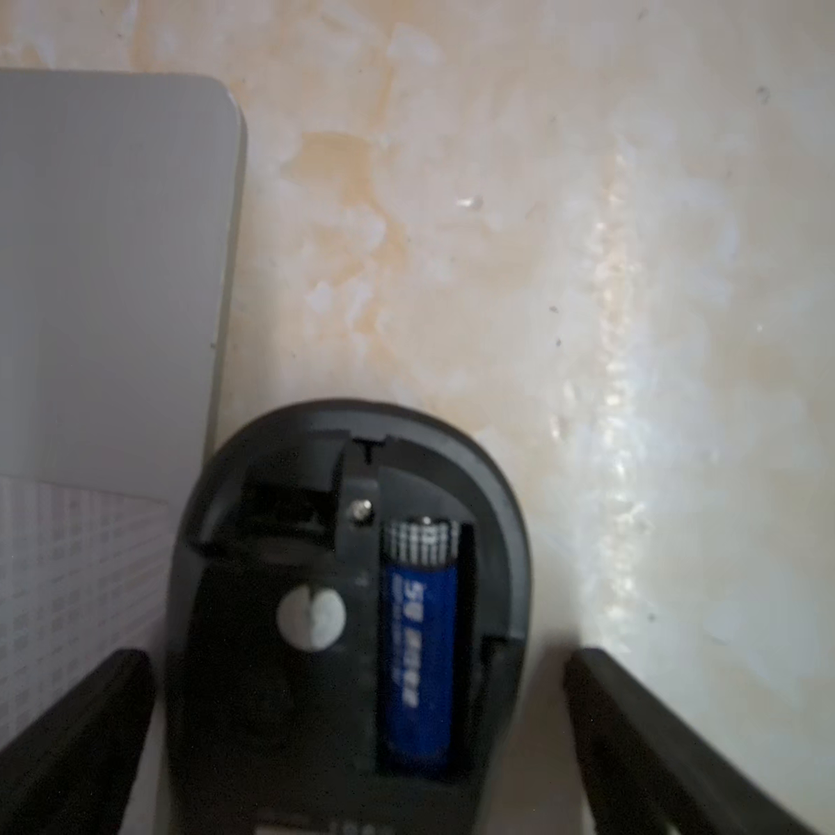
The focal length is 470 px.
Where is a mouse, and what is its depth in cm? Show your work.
Pixel: (344, 614)
Edge pixels: (168, 617), (527, 617)
Apparent size = 527 - 168 = 359 px
Real size ~ 5.8 cm
Depth = focal length * real size / apparent size = 470 * 5.8 / 359 = 7.6 cm
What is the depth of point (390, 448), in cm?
7.3
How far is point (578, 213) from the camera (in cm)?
9.9
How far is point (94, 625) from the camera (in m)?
0.104
